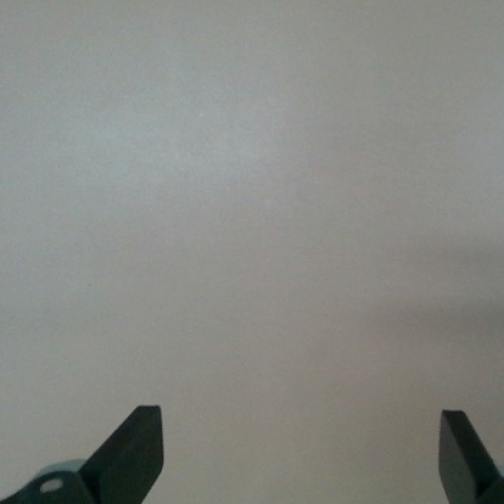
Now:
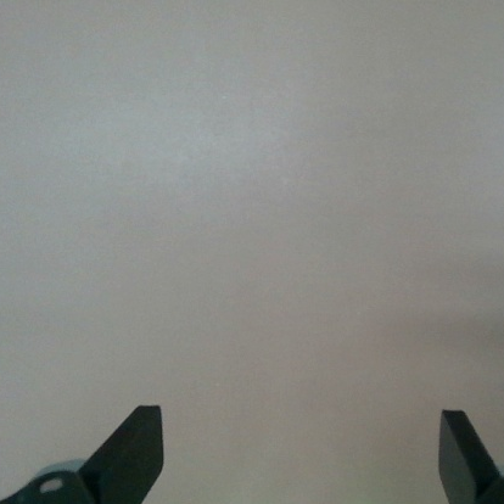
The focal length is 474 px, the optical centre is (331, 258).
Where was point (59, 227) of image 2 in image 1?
[27, 253]
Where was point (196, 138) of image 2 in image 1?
[172, 158]
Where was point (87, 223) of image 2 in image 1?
[57, 249]
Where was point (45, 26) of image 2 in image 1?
[7, 39]
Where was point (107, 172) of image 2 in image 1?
[78, 195]
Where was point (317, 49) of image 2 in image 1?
[299, 62]
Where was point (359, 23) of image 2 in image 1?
[344, 34]
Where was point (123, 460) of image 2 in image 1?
on the gripper
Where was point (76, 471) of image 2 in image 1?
on the gripper
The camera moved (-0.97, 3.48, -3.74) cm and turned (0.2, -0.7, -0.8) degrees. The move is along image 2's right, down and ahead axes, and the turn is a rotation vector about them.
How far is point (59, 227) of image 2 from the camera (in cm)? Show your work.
Match in image 1: (27, 253)
Lens distortion: small
With the camera's turn undone = (27, 253) rotated by (-0.2, 0.7, 0.8) degrees = (35, 251)
Parallax in x = 35 - 59 = -24 px
Pixels from centre = 35 - 331 = -296 px
Depth = (focal length * move right - pixels from centre * move ahead) / parallax = (474 * (-0.97) - (-296) * (-3.74)) / (-24) = (-459.78 - 1107.04) / (-24) = -1566.82 / (-24) = 65.3 cm
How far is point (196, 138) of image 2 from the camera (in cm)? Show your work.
Match in image 1: (172, 158)
Lens distortion: small
With the camera's turn undone = (172, 158) rotated by (-0.2, 0.7, 0.8) degrees = (180, 158)
Parallax in y = 158 - 138 = 20 px
Pixels from centre = 158 - 258 = -100 px
Depth = (focal length * move down - pixels from centre * move ahead) / parallax = (474 * 3.48 - (-100) * (-3.74)) / 20 = (1649.52 - 374) / 20 = 1275.52 / 20 = 63.8 cm
